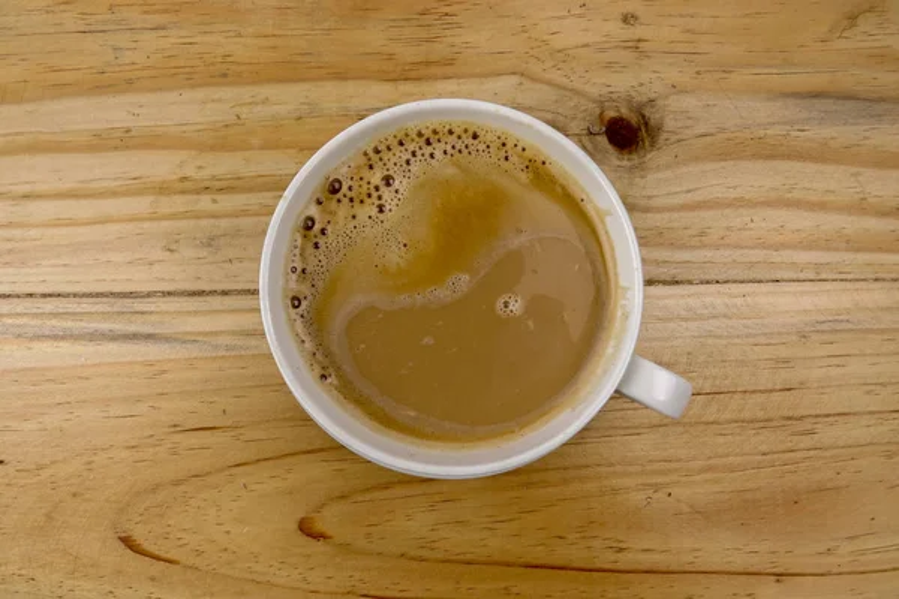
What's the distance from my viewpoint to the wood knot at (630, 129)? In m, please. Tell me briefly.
0.341 m.
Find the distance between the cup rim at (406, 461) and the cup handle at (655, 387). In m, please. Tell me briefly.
Roughly 0.064 m.
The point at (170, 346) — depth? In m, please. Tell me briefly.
The camera is 0.333 m from the point at (170, 346).
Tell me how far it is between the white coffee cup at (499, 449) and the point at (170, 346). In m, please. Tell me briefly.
About 0.096 m apart.
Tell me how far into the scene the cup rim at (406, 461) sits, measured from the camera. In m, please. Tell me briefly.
Maybe 0.302 m.
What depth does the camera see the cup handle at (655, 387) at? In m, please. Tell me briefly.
Somewhere near 0.299 m.
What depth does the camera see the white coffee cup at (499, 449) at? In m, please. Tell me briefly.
0.310 m from the camera.
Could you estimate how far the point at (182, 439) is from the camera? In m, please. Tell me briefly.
The depth is 0.332 m.
